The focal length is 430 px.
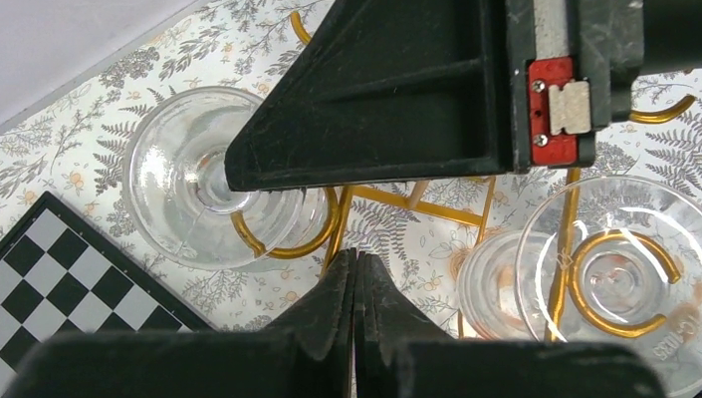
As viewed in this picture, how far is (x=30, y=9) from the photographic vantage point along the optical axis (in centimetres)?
47.1

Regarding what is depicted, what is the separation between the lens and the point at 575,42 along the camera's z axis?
7.8 centimetres

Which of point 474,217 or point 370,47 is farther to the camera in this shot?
point 474,217

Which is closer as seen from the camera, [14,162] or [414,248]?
[414,248]

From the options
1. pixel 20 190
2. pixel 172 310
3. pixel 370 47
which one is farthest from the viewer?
pixel 20 190

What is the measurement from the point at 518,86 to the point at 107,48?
0.61m

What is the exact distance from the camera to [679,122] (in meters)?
0.48

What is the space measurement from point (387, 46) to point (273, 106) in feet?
0.12

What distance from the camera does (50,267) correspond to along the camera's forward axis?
478 millimetres

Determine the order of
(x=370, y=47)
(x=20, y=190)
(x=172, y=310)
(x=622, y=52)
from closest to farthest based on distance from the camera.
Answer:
(x=622, y=52) → (x=370, y=47) → (x=172, y=310) → (x=20, y=190)

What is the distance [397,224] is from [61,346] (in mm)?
450

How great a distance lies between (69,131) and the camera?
54.0cm

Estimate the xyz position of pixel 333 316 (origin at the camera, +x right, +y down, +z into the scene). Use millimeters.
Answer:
(-4, 24, 86)

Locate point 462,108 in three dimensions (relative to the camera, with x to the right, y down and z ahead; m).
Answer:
(0.027, -0.022, 0.103)

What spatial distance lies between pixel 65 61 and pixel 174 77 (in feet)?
0.45

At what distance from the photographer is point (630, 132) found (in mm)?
482

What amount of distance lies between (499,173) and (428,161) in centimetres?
1.9

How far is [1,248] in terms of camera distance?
0.49 metres

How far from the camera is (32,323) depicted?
0.46m

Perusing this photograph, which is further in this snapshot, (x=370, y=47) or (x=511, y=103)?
(x=370, y=47)

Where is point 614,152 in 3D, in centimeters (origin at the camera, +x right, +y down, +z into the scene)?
(30.2, -5.3, 47.7)

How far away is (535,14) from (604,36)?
0.51 inches

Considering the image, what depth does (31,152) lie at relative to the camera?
21.15 inches
